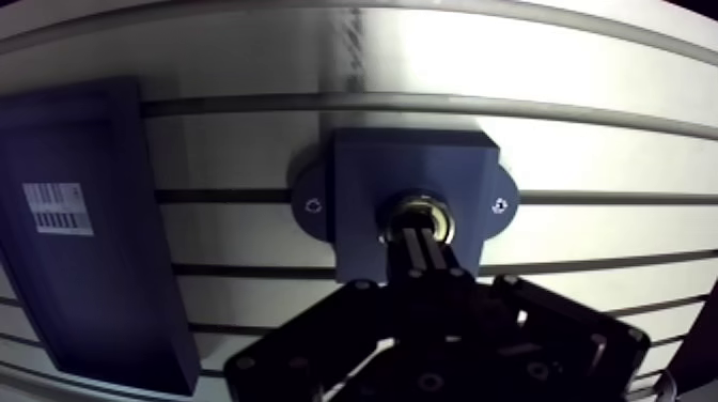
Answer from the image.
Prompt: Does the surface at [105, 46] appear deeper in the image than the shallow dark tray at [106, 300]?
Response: no

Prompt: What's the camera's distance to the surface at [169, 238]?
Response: 8.9 inches

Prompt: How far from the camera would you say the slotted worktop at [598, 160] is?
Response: 7.9 inches

